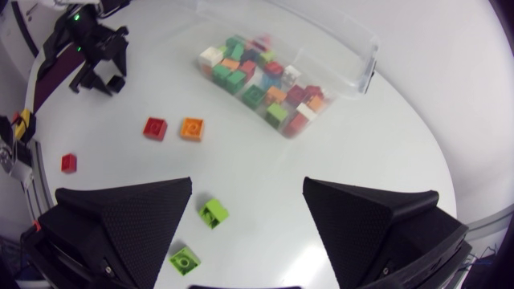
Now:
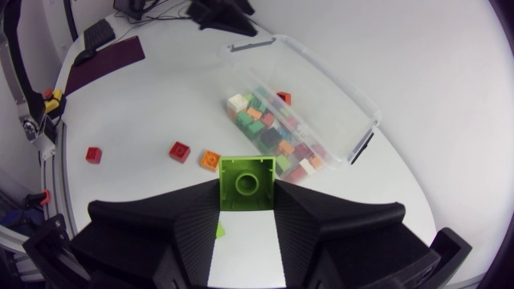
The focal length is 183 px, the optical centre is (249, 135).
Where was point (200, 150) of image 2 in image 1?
[178, 120]
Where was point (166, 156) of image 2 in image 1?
[141, 137]
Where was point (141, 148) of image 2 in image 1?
[114, 138]
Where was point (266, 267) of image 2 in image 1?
[286, 241]
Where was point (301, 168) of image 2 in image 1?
[300, 114]
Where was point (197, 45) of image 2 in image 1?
[156, 17]
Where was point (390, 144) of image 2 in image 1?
[386, 80]
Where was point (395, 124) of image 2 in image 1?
[387, 59]
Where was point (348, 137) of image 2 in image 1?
[346, 72]
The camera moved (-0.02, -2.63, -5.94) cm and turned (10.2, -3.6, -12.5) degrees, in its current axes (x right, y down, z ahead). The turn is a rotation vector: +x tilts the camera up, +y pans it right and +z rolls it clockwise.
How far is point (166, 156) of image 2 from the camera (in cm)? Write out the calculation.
Match in image 1: (141, 137)
Lens distortion: too large to triangulate
Depth ≈ 34.7 cm
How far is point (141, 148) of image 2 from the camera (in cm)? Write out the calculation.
Match in image 1: (114, 138)
Lens distortion: too large to triangulate
Depth ≈ 34.3 cm
